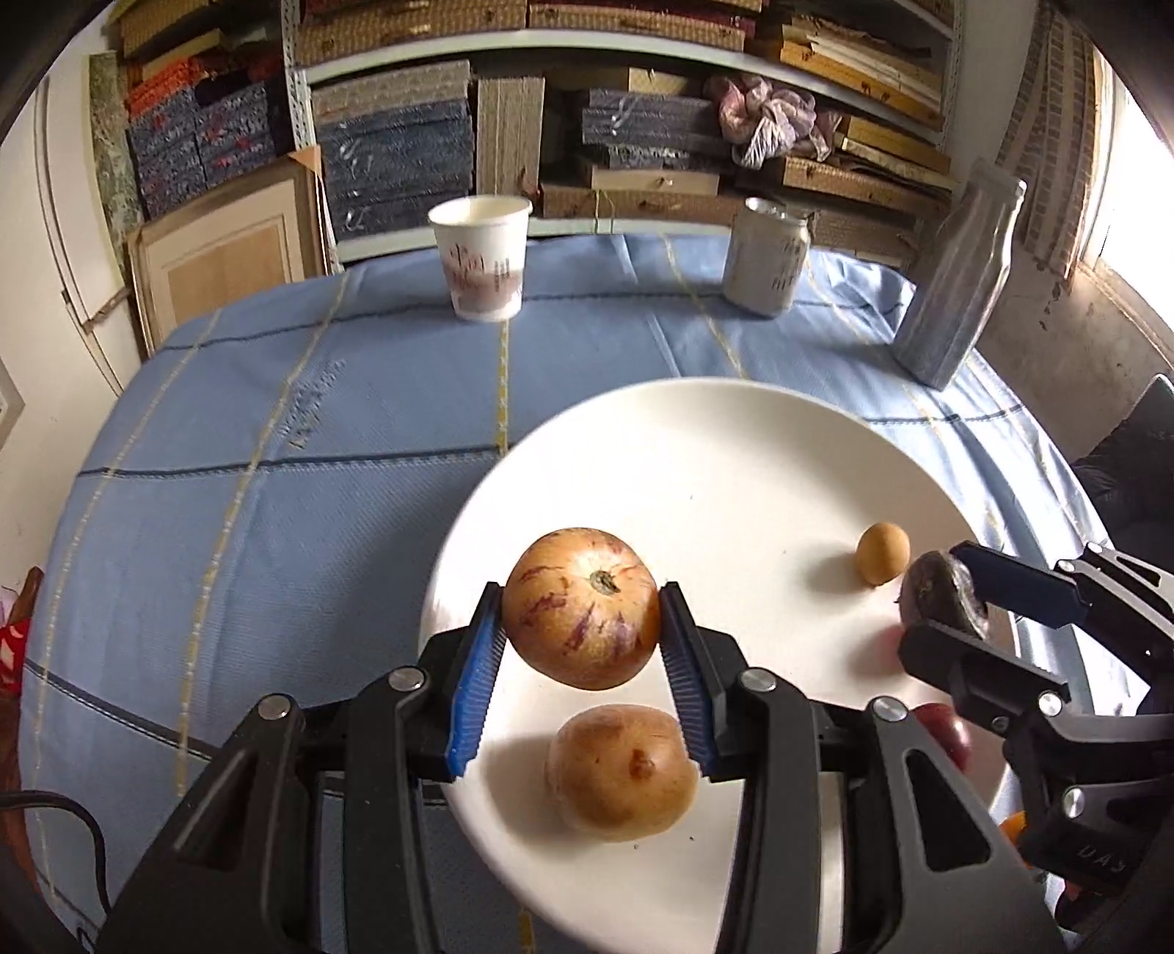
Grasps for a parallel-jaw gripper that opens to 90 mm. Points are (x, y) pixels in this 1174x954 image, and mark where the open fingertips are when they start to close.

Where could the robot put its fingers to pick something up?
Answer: [[841, 526], [903, 600]]

